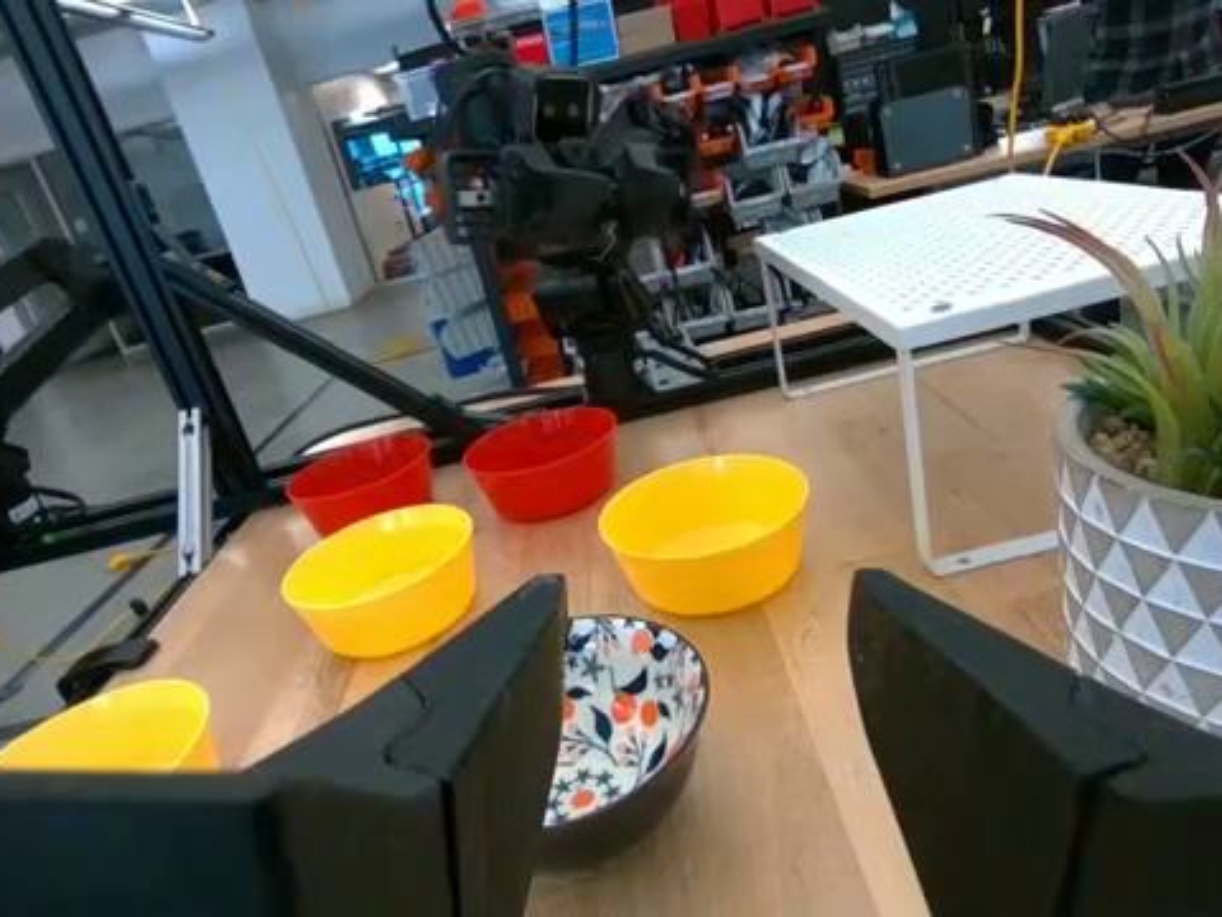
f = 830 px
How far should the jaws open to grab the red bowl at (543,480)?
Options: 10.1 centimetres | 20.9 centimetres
10.1 centimetres

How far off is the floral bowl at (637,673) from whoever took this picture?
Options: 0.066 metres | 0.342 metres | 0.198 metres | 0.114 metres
0.342 metres

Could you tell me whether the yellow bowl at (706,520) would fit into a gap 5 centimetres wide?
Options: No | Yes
No

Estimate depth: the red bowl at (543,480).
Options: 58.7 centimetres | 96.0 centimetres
58.7 centimetres

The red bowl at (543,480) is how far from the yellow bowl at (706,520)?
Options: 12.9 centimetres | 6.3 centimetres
12.9 centimetres

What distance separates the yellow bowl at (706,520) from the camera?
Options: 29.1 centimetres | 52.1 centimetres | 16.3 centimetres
52.1 centimetres

